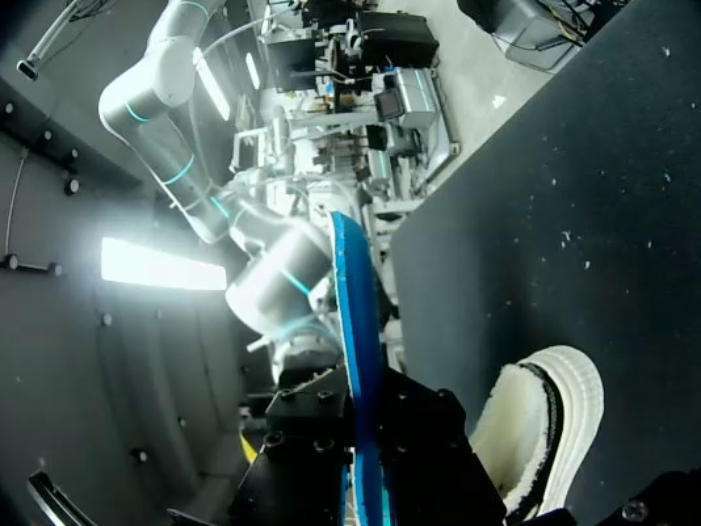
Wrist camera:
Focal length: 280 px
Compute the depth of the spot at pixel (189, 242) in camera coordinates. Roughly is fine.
roughly 319 centimetres
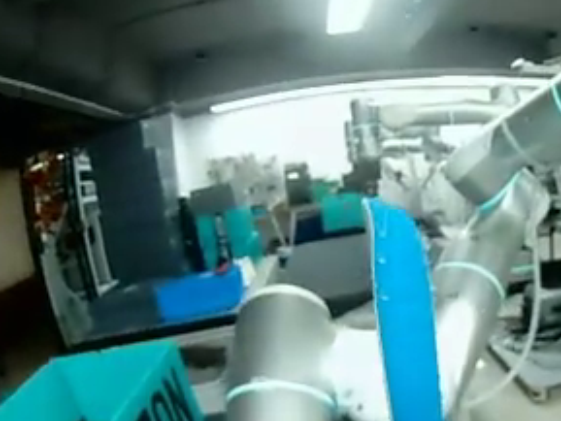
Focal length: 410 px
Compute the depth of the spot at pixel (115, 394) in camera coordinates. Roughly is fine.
roughly 65 centimetres
